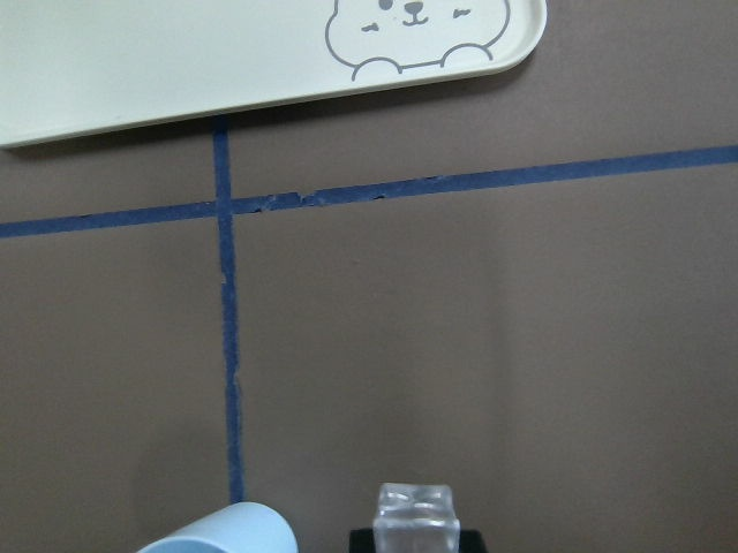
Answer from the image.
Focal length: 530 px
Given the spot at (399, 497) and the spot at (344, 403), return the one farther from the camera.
The spot at (344, 403).

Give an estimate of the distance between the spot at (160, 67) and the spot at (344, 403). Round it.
0.25 m.

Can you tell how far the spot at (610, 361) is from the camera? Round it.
0.30 m.

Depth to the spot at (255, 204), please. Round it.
0.33 m.

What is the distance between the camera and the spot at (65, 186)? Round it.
0.35 m.

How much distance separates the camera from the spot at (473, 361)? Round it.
0.31 m.

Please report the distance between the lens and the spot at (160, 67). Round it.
0.35 m.

